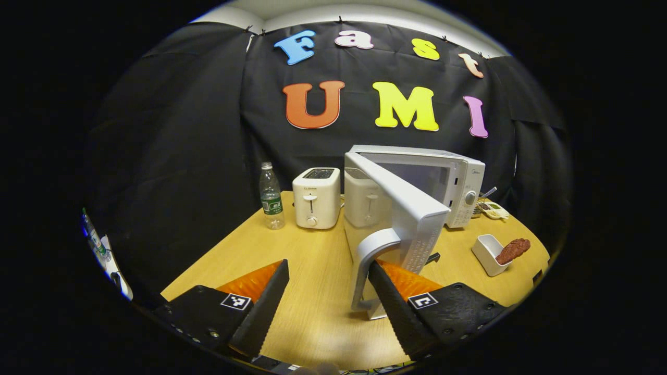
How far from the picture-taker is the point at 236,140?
67.8cm

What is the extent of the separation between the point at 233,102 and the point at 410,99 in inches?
34.69

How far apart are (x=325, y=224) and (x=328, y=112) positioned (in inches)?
22.76

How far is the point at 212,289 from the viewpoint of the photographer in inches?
2.57

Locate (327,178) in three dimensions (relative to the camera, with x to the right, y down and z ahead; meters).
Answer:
(-0.013, -0.036, 0.454)

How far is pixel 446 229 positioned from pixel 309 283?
1.398ft

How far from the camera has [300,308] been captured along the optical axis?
21.4 cm

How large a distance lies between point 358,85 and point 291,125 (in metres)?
0.41

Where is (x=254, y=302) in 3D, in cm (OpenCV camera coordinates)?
(-4.7, 7.6, 7.0)

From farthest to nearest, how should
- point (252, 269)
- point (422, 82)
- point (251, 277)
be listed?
1. point (422, 82)
2. point (252, 269)
3. point (251, 277)

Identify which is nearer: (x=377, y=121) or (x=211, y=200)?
(x=211, y=200)

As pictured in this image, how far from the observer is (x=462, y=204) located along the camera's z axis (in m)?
0.37

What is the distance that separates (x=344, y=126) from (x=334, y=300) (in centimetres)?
74.6

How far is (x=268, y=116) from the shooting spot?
706 mm

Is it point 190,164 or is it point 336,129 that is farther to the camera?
point 336,129

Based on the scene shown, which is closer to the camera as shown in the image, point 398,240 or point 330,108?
point 398,240

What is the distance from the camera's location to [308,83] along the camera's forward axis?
662 millimetres

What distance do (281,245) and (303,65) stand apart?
931mm

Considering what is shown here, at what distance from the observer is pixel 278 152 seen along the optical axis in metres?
0.77

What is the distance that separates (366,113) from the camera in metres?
0.70

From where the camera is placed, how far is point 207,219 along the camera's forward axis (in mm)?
599

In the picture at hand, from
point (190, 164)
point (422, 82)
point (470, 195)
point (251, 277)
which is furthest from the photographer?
point (422, 82)

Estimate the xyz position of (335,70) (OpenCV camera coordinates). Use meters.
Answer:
(0.015, -0.692, 0.633)
